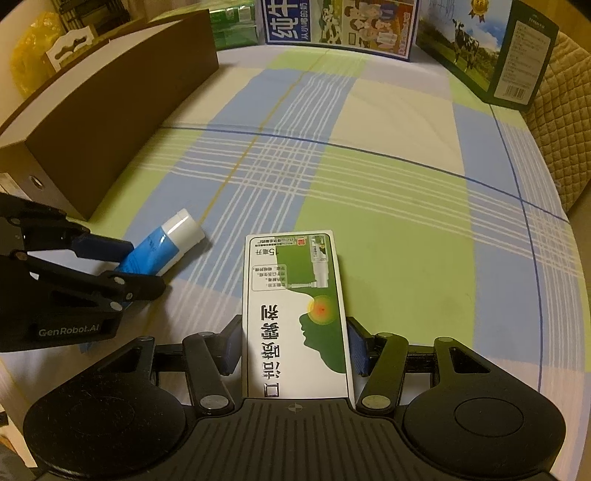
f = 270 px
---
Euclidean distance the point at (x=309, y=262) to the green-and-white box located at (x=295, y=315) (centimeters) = 3
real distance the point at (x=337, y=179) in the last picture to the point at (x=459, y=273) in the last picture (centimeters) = 13
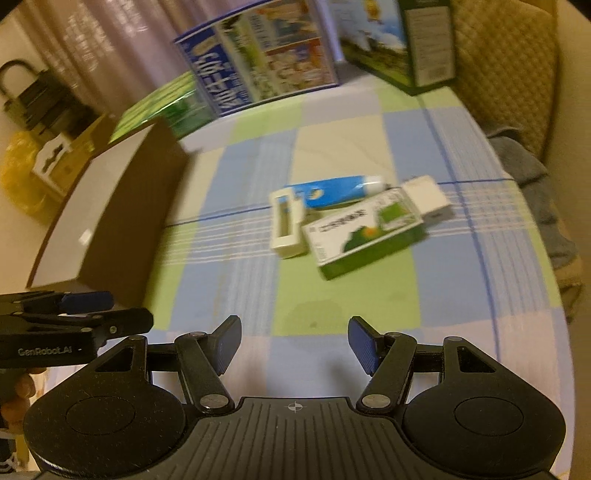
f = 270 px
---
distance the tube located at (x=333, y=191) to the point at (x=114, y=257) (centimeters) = 30
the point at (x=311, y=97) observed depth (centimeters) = 50
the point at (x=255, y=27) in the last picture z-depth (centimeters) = 38
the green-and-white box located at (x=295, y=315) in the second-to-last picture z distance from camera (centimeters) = 13
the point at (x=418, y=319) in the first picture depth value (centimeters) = 17
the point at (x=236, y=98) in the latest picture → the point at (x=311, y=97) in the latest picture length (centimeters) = 17
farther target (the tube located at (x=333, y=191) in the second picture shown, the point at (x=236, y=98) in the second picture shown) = point at (x=236, y=98) in the second picture shown
